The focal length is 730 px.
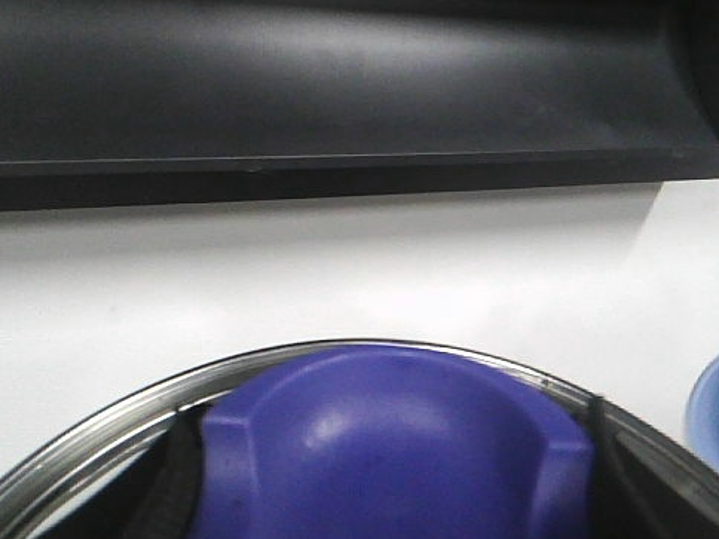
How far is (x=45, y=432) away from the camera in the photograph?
41.9 cm

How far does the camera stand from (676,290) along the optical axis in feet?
1.81

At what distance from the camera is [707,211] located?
536 millimetres

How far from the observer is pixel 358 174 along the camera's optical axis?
360mm

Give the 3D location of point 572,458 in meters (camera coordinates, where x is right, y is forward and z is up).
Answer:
(0.028, 0.096, -0.025)

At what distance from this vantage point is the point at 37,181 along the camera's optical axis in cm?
31.4

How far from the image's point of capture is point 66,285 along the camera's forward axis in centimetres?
39.5

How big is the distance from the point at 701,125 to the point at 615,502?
0.42m

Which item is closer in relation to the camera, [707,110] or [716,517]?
[716,517]

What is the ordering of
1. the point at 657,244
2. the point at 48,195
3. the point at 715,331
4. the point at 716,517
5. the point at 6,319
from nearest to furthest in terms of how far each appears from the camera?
the point at 716,517 → the point at 48,195 → the point at 6,319 → the point at 657,244 → the point at 715,331

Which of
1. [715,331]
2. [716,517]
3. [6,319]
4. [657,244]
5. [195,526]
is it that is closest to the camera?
[195,526]

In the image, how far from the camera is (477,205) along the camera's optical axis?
46.9cm

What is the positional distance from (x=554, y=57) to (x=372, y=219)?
0.14m

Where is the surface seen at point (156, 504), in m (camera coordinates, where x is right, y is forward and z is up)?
(-0.022, 0.081, -0.025)

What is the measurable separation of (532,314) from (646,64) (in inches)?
7.17

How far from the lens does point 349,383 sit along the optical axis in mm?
109

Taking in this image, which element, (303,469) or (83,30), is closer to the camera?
(303,469)

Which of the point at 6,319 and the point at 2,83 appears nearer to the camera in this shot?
the point at 2,83

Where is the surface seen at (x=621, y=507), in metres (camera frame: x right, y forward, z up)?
(0.030, 0.083, -0.027)

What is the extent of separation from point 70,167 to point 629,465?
28.1 centimetres

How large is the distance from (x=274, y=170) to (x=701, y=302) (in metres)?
0.39

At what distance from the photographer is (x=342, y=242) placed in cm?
44.5

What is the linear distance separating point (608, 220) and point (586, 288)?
0.05 metres
